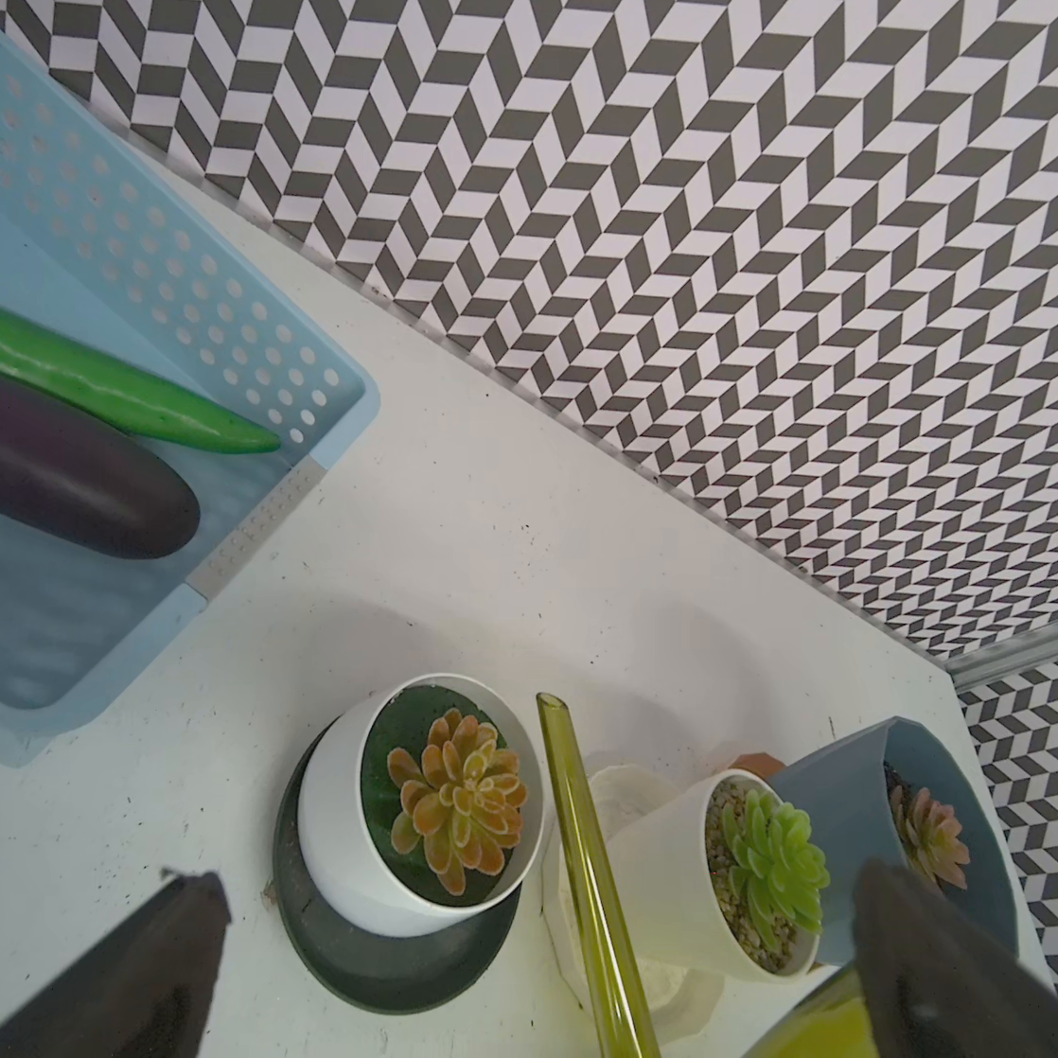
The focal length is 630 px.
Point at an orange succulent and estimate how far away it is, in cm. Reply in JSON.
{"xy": [460, 787], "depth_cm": 26.0}
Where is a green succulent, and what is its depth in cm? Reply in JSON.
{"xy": [775, 878], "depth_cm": 31.9}
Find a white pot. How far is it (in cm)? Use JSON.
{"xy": [680, 933], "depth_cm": 32.0}
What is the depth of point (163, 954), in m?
0.079
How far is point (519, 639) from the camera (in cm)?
43.2
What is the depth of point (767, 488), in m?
0.656
